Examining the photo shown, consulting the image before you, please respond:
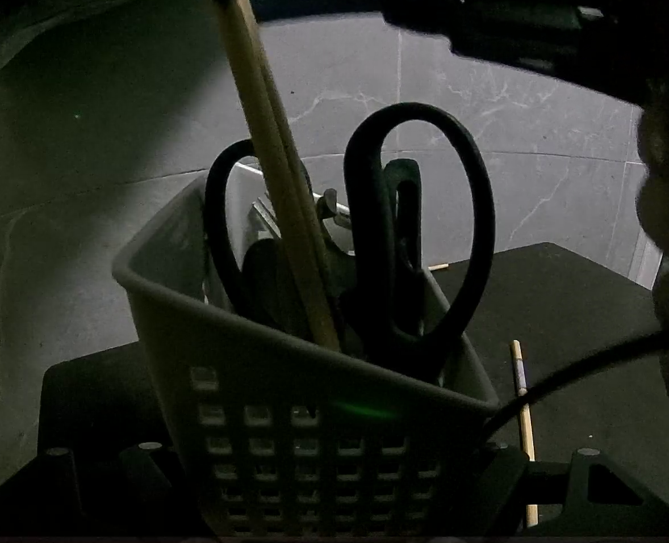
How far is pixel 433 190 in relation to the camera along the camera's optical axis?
0.472 metres

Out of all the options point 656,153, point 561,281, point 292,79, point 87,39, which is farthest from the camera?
point 561,281

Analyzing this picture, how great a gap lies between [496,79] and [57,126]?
1.527 ft

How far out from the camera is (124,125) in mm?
292

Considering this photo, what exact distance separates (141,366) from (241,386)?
0.294 metres

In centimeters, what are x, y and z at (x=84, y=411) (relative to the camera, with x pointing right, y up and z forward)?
(-19.3, -10.2, 27.5)

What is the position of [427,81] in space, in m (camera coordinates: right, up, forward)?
(0.097, 0.204, 0.414)

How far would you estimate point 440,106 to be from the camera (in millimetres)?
435

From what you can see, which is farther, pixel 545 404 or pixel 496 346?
pixel 496 346

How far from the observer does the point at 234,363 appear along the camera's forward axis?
0.256 feet

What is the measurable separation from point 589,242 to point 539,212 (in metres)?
0.214

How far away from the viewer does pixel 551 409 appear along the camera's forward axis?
0.279 m

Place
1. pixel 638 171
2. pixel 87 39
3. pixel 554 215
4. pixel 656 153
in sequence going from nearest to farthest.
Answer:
pixel 656 153 → pixel 87 39 → pixel 554 215 → pixel 638 171

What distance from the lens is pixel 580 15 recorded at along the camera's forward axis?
3.51 inches

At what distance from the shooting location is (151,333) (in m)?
0.076

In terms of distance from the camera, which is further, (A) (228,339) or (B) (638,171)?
(B) (638,171)

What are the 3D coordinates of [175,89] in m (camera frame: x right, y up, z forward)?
(-0.124, 0.148, 0.302)

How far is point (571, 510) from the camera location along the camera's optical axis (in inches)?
2.44

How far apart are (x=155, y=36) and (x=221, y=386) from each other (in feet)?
1.013

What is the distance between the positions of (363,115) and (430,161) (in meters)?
0.103

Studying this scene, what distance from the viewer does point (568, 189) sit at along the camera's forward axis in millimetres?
614

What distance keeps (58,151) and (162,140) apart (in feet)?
0.281

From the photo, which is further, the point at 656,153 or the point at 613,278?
the point at 613,278
